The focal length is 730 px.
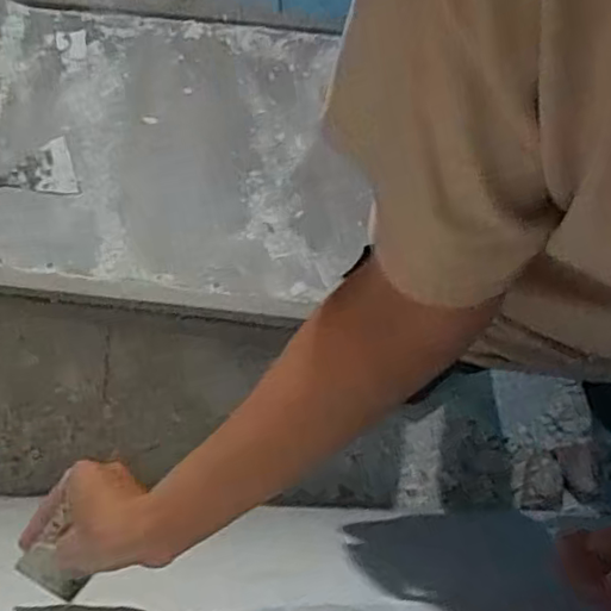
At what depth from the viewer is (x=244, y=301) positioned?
1007mm

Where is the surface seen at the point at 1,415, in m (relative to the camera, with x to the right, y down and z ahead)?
(-0.564, 0.203, 1.376)

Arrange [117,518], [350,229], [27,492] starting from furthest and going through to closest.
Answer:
[27,492], [350,229], [117,518]

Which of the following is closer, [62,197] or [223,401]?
[62,197]

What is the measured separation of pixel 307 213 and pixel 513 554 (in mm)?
683

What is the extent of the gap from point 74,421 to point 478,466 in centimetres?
74.5

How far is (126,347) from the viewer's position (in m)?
1.386

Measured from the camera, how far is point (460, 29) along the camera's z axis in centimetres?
20.5

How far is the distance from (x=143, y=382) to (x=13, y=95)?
56.5 cm

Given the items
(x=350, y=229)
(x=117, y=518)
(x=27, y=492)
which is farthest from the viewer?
(x=27, y=492)

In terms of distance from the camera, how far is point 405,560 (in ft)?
4.124

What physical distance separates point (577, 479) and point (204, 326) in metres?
0.735

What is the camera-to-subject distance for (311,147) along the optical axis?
3.507ft

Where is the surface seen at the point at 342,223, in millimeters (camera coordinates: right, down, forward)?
(52, -115, 1016)

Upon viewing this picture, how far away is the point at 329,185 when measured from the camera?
106.8 centimetres

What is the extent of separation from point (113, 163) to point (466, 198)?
86.6 centimetres

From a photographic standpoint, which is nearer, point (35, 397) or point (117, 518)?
point (117, 518)

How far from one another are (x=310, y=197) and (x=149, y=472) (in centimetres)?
62.5

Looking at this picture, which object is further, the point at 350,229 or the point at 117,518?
the point at 350,229

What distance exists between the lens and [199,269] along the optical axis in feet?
3.347

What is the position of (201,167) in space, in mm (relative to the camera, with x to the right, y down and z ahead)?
(-151, -202, 1062)

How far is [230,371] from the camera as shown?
1.409 m

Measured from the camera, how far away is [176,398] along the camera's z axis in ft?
4.570
